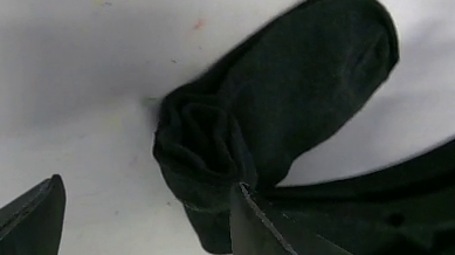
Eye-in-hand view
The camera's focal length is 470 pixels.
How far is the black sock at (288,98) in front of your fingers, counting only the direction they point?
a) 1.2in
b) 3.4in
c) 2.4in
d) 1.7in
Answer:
b
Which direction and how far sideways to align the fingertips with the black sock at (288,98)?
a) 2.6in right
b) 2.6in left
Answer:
a
